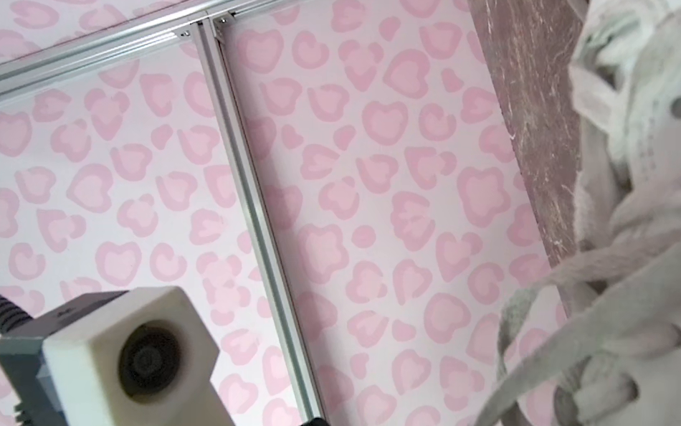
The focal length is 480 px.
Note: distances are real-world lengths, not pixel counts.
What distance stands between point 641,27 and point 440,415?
0.716 meters

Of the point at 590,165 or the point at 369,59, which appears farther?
the point at 369,59

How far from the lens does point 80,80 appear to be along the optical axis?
35.11 inches

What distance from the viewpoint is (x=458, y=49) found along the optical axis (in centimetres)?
74.4

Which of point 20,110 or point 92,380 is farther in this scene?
point 20,110

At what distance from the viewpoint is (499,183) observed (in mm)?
711

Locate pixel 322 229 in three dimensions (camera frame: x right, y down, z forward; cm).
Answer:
(-1.8, 2.7, 78.0)

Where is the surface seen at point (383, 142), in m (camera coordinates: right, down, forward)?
(0.074, -0.102, 0.765)

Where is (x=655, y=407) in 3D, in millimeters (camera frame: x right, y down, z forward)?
(58, 34, 77)

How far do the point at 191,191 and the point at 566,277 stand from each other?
78.4 cm

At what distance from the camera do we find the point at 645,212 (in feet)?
0.268

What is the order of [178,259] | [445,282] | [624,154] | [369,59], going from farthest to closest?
1. [178,259]
2. [369,59]
3. [445,282]
4. [624,154]

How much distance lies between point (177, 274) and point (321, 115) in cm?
32.3

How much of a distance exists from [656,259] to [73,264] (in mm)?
928

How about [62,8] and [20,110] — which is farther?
[20,110]

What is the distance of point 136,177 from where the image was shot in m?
0.859

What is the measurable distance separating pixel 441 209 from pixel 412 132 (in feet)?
0.401

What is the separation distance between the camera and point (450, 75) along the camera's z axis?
0.744m

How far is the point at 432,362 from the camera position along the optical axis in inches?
28.28

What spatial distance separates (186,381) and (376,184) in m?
0.630

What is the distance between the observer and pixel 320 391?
76.0 cm

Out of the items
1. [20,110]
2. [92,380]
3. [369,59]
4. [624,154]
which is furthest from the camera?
[20,110]

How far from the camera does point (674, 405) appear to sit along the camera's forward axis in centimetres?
7.4
